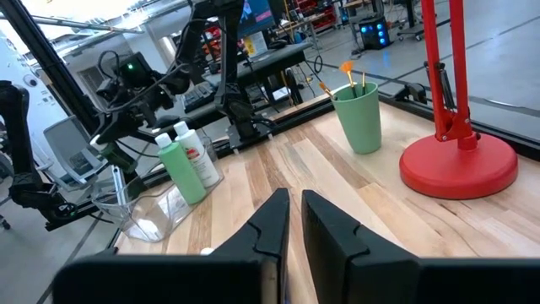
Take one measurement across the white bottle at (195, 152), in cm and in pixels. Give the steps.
True size ≈ 16.4 cm
Opposite edges: (178, 123), (214, 183)
Size in the image = √((214 - 178)² + (183 - 123)²) = 70 px
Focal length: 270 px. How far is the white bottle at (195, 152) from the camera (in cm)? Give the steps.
Depth = focal length · true size / size in the image = 270 · 16.4 / 70 = 63.3 cm
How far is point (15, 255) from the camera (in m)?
2.742
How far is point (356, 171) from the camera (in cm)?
50.7
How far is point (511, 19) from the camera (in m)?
3.554
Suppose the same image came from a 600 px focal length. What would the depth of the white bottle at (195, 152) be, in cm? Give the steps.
Depth = focal length · true size / size in the image = 600 · 16.4 / 70 = 140.6 cm
